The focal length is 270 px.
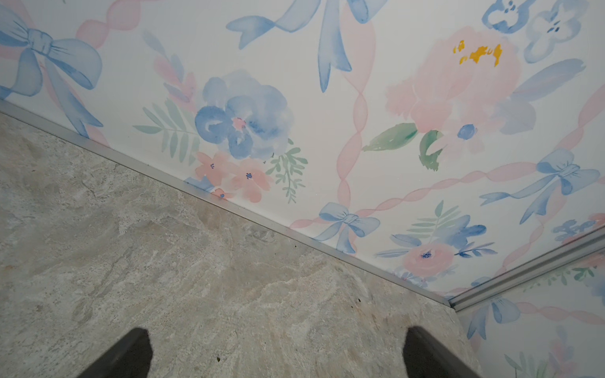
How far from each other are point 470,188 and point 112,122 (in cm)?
65.9

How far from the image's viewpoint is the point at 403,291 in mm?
685

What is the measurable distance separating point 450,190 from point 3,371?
0.668 m

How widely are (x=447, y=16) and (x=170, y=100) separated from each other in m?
0.393

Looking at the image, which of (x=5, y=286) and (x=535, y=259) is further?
(x=535, y=259)

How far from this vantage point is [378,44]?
36.7 centimetres

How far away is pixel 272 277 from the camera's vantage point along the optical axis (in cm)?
45.3

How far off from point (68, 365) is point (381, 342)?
0.489 meters

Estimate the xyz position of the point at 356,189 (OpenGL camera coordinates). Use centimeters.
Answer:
(10.3, -0.2, -53.2)

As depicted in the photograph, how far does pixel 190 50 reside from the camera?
1.124 ft

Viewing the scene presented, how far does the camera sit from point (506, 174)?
54.3cm

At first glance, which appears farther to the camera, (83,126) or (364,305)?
(364,305)

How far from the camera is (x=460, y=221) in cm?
61.9

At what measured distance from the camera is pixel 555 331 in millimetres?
675

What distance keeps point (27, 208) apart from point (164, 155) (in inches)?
7.55

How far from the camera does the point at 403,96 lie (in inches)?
16.49

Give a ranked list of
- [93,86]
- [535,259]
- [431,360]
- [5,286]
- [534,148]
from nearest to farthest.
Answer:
[431,360]
[5,286]
[93,86]
[534,148]
[535,259]

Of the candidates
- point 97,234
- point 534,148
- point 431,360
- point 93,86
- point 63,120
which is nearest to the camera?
point 431,360

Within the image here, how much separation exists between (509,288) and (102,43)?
3.324 ft

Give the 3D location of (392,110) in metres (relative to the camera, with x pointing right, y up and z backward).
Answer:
(0.139, 0.116, -0.431)

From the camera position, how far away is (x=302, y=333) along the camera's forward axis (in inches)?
16.68

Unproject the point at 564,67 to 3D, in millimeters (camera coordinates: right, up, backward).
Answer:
(374, 164, -416)

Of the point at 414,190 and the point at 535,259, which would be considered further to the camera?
the point at 535,259
